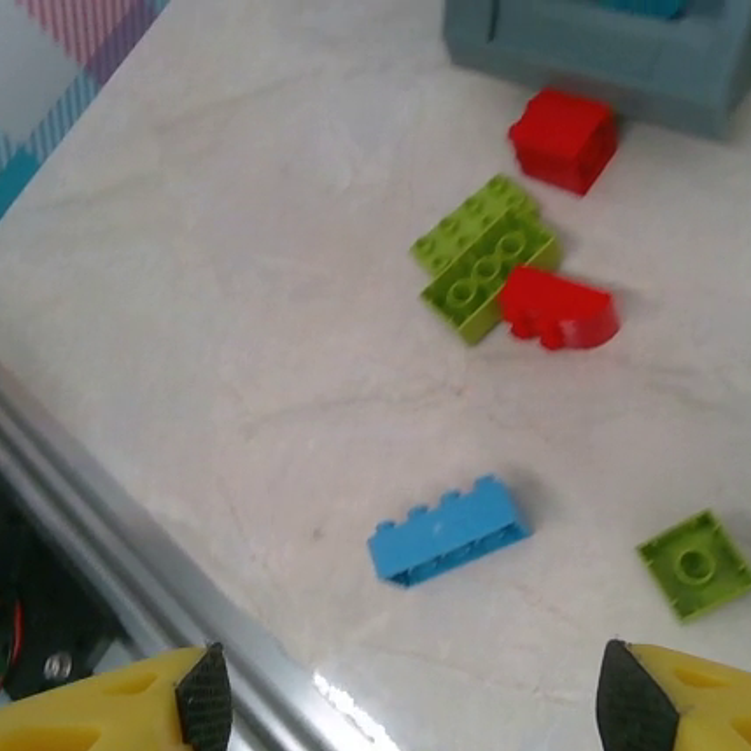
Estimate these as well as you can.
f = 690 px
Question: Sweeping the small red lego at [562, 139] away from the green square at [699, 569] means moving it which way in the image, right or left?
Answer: Left.

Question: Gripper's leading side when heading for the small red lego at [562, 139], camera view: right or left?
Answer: Right.

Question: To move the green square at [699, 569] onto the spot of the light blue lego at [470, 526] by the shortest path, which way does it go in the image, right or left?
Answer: Left.

